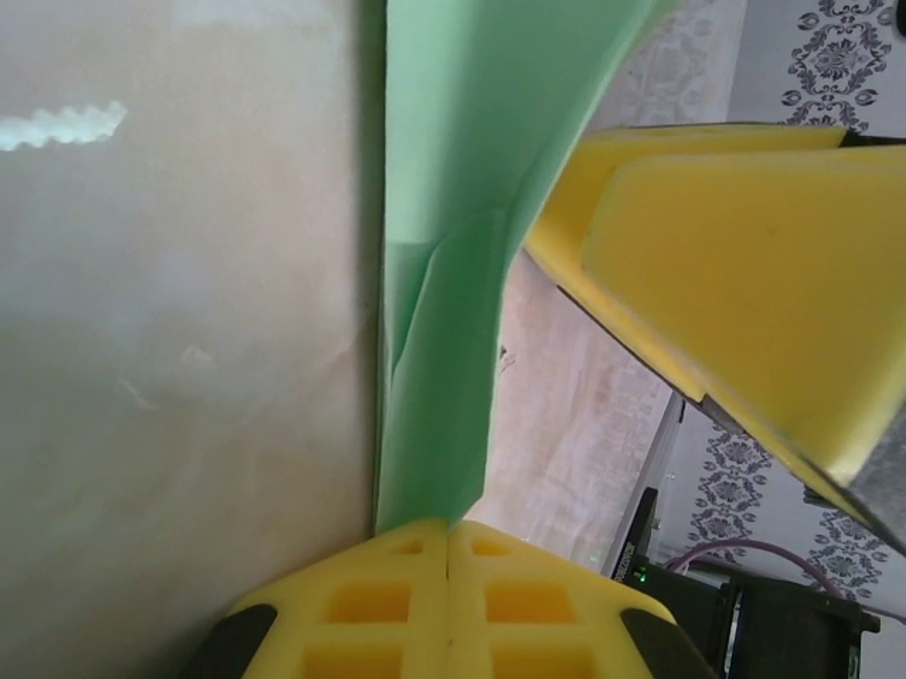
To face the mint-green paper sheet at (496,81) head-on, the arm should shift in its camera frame up.
